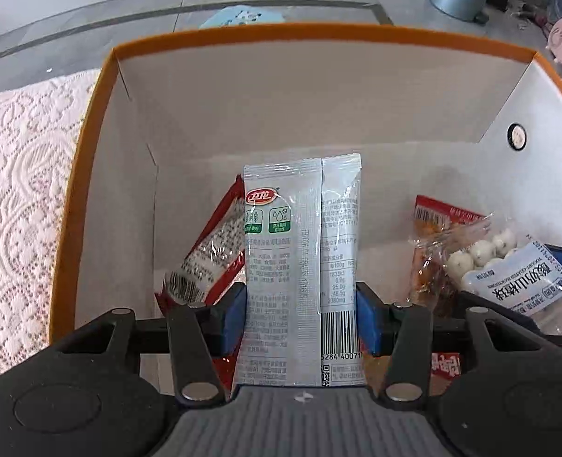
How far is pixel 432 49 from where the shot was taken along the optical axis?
0.601 feet

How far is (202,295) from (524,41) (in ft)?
5.68

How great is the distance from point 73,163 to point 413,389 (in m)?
0.14

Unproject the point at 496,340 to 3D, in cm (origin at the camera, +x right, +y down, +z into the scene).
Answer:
(5.8, 3.2, 7.8)

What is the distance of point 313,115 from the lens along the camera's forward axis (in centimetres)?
22.9

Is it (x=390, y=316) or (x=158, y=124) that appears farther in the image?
(x=158, y=124)

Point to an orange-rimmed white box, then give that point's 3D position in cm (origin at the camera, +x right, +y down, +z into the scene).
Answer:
[106, 121], at (-8.8, -5.2, 15.3)

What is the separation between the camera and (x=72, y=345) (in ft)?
0.24

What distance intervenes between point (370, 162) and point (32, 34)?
1.63 m

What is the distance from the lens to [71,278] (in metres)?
0.11

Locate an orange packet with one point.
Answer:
(431, 256)

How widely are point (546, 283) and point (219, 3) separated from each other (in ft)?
4.41

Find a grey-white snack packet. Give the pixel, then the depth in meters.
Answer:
(296,251), 0.135 meters

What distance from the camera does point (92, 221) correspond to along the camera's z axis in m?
0.13

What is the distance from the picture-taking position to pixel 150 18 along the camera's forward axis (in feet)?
3.44

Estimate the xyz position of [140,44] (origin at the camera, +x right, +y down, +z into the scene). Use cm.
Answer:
(-7.8, -9.8, 15.9)

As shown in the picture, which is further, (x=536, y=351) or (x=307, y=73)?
(x=307, y=73)

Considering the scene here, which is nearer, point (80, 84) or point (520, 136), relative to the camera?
point (520, 136)

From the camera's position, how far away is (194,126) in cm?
22.2

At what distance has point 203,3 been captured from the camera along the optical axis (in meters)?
1.09
